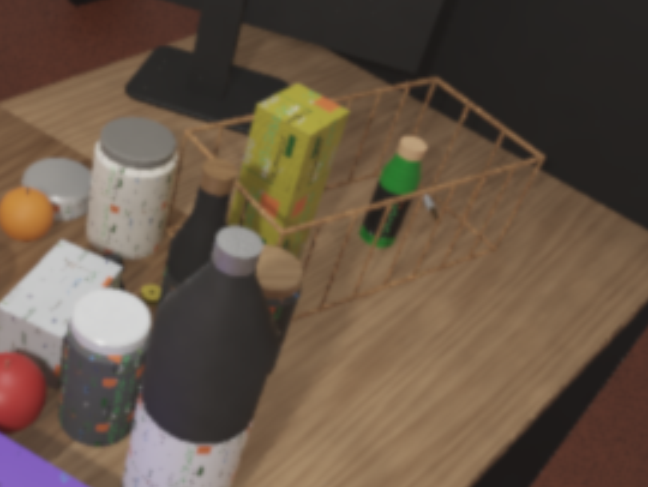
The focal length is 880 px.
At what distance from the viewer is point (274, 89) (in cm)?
133.2

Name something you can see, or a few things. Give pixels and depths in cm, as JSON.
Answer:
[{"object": "box", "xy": [289, 164], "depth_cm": 90.4}]

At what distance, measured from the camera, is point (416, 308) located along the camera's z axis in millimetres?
1049

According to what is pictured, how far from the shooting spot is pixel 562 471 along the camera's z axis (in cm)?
210.3

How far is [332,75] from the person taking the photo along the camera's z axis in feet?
4.691

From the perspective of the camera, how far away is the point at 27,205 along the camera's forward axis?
0.923m

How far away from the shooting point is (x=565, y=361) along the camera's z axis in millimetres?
1047

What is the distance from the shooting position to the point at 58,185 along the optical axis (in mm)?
992
